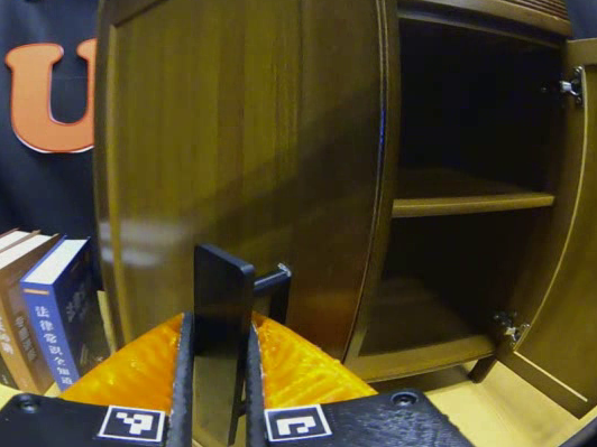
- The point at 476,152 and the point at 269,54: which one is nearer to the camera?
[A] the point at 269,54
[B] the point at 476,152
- [A] the point at 269,54
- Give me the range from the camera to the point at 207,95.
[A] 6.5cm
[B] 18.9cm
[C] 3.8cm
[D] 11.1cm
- [B] 18.9cm
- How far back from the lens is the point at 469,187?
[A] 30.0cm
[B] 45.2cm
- [B] 45.2cm
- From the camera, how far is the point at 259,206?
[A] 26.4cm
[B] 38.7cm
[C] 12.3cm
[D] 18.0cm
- [D] 18.0cm
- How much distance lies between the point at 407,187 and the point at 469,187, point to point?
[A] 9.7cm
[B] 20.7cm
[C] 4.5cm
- [A] 9.7cm
